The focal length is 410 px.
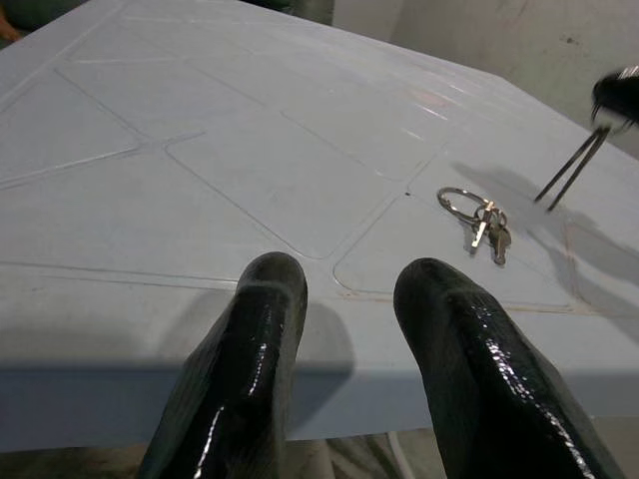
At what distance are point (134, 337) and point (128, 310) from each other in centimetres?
1.1

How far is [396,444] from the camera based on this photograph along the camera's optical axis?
0.812 metres

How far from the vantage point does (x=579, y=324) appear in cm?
19.3

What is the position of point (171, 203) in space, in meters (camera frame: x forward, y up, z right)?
(0.172, 0.015, -0.066)

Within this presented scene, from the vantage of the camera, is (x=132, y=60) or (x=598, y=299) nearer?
(x=598, y=299)

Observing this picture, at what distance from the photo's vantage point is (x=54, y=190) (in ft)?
0.510

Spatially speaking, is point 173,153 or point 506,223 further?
point 506,223

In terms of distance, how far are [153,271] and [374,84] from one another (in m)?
0.404

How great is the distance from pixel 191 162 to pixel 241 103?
11.0 cm

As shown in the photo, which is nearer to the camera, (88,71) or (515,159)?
(88,71)

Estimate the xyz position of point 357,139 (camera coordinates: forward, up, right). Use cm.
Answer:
(30.3, 7.5, 2.4)

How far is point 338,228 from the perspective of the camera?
19.6 centimetres

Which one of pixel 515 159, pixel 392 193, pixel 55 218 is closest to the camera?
pixel 55 218

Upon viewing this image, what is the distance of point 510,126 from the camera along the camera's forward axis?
0.499 metres

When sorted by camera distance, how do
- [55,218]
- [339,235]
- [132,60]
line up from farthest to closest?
[132,60], [339,235], [55,218]

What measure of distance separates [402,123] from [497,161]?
9.1cm

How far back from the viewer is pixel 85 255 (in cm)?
13.3

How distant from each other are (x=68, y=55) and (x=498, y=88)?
693 millimetres

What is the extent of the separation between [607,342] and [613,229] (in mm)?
159

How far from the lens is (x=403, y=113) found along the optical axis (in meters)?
0.406

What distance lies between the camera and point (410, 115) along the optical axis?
40.6 cm

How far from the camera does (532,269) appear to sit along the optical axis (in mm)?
219

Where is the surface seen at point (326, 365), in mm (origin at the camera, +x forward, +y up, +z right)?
(127, -40, 0)
